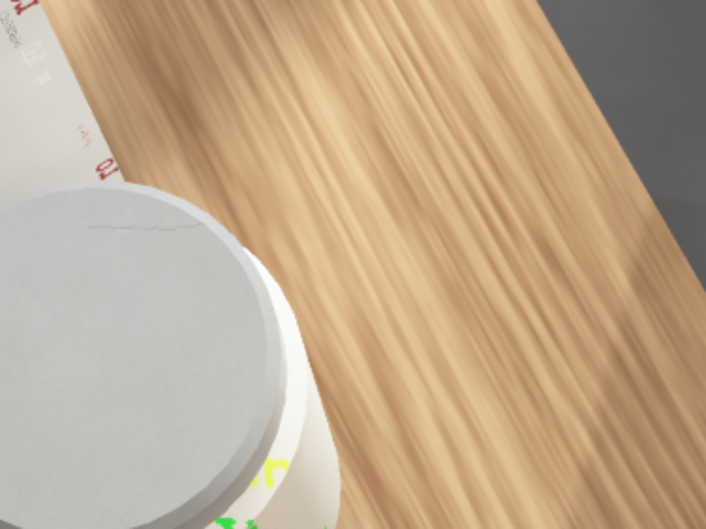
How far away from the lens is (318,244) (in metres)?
0.459

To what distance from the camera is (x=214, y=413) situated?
1.112 feet

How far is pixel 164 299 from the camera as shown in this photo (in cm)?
34.5

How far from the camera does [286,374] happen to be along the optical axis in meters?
0.352

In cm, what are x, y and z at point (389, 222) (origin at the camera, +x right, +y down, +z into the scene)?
(0.8, -0.9, 46.0)

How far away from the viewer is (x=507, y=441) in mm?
444

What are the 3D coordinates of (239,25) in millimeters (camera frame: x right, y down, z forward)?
(-24, -51, 475)

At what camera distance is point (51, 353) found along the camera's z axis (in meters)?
0.344

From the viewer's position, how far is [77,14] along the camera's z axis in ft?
1.568

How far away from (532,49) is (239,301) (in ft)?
0.480

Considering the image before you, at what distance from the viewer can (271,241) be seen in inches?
18.11

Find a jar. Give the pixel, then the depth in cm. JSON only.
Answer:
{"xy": [122, 415], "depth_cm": 34.0}
